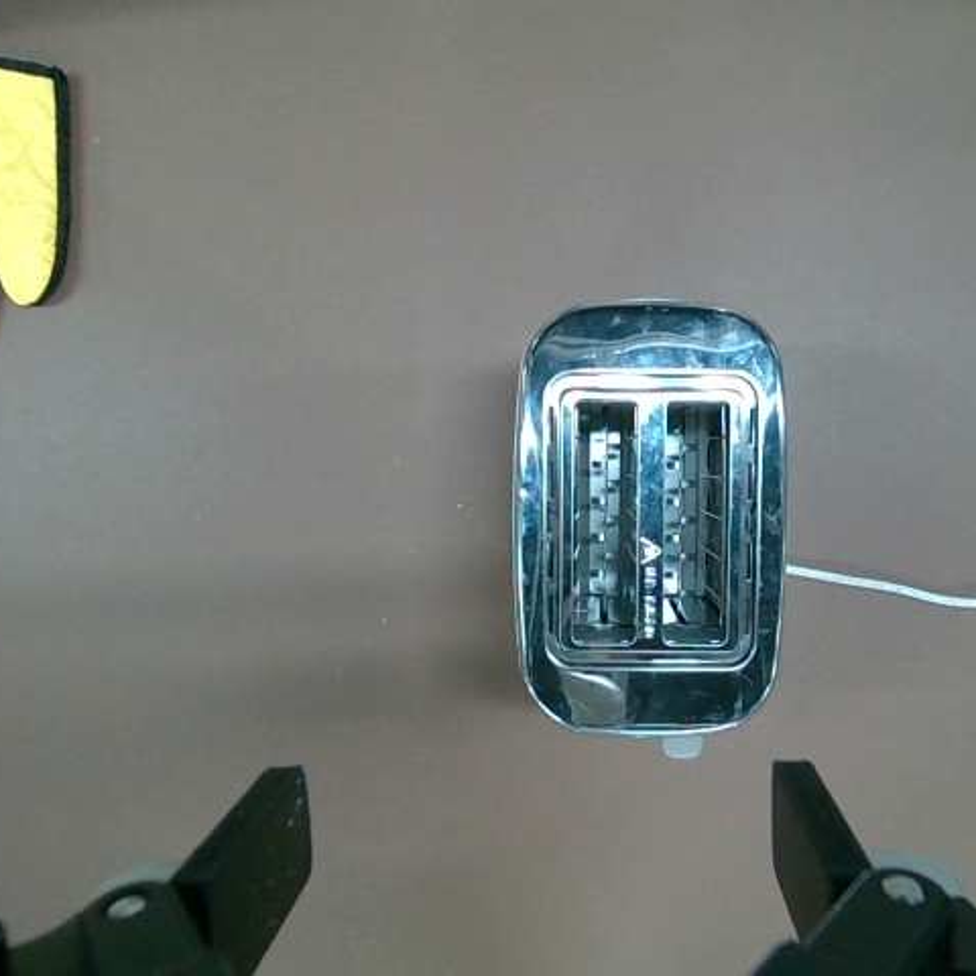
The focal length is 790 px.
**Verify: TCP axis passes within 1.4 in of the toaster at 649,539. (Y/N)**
N

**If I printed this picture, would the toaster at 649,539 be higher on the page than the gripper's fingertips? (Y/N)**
Y.

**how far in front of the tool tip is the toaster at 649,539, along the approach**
Around 285 mm forward.

